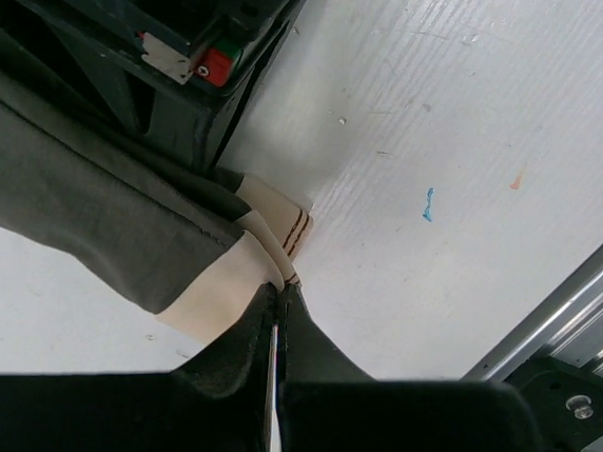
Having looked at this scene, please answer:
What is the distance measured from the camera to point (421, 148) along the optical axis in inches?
6.49

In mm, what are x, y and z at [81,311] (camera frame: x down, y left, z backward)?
(46, 118, -220)

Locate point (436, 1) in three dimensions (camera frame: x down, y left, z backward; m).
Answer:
(-0.076, -0.046, -0.137)

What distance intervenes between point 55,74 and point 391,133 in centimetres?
12.2

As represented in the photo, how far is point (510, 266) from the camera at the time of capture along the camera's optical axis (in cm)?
19.4

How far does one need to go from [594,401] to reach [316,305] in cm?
17.3

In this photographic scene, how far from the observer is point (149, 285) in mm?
167

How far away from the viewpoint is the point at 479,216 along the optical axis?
0.591 ft

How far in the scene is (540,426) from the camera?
0.242m

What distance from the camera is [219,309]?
16.3 centimetres

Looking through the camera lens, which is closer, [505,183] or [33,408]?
[33,408]

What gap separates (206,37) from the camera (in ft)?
0.242

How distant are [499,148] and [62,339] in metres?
0.246

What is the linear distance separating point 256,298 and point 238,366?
4.7 cm

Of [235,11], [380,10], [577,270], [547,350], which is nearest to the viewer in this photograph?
[235,11]

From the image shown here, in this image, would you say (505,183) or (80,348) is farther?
(80,348)

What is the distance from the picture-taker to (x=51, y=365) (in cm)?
24.5

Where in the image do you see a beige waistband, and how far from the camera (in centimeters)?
[225, 296], 16.0 centimeters
